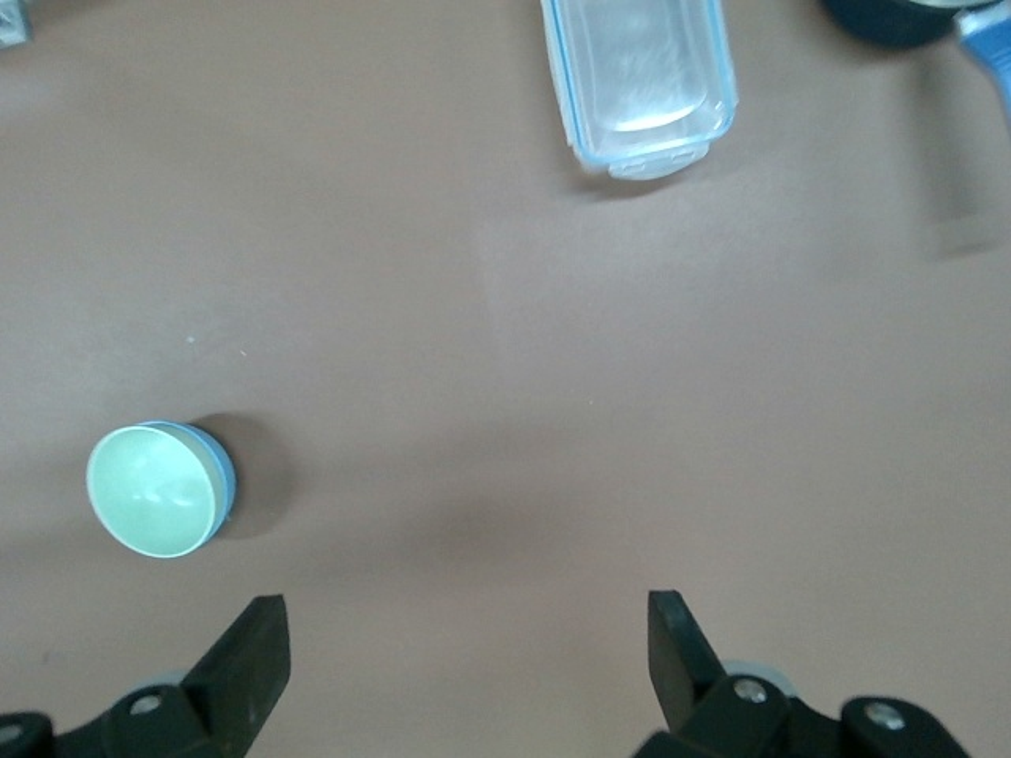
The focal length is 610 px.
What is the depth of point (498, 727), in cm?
64.7
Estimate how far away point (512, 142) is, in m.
0.58
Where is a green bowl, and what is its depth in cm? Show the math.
Location: (152, 490)
Endpoints: (110, 534), (209, 435)
Apparent span = √((209 − 110)² + (534 − 435)²) = 140 px
True span ≈ 13.6 cm
Depth = focal length × true span / apparent span = 610 × 13.6 / 140 = 59.3 cm
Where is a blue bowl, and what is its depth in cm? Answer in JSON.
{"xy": [229, 480], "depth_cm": 61.8}
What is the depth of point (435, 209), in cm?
59.6
